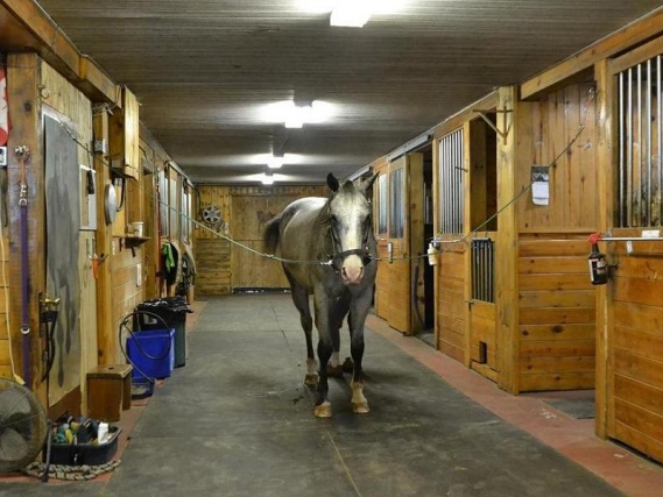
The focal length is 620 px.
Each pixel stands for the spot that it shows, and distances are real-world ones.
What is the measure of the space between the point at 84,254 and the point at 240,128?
316 centimetres

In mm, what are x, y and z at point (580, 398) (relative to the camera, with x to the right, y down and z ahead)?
(1892, 1141, 4716)

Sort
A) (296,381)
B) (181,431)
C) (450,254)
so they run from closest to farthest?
(181,431)
(296,381)
(450,254)

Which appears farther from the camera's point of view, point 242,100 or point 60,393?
point 242,100

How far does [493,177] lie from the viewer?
6.05 metres

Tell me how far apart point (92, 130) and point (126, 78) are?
0.47 m

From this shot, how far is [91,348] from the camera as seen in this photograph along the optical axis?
4.40 metres

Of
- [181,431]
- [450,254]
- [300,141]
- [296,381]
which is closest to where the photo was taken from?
[181,431]

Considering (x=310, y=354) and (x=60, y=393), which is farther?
(x=310, y=354)

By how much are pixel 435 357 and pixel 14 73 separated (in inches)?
184

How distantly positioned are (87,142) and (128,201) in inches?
61.2

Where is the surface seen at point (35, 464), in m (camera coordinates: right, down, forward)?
(-1.53, 1.12, 3.20)

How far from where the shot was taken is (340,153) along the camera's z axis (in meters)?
8.99

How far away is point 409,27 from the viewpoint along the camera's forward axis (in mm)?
3517

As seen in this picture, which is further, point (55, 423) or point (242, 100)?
point (242, 100)

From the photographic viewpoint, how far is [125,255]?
545 cm

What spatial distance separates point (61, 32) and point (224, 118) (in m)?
2.89

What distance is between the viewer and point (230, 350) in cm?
679

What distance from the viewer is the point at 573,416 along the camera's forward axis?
4.23 metres

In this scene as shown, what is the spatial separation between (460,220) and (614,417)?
2882mm

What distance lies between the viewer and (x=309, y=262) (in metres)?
4.57

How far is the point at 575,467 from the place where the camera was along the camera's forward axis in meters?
3.25

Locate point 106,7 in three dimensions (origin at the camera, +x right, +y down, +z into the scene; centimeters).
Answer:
(-114, -122, 314)
